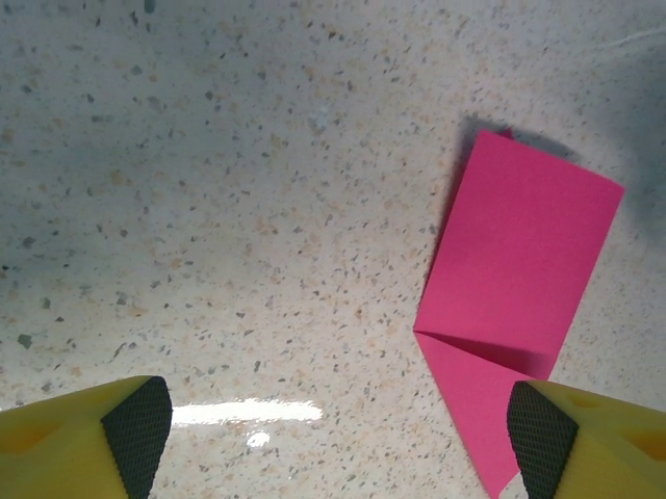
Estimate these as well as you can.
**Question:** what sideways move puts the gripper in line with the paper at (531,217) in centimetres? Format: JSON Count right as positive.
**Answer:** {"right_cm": 9.4}

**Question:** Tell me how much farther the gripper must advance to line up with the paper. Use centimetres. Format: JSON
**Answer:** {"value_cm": 11.7}

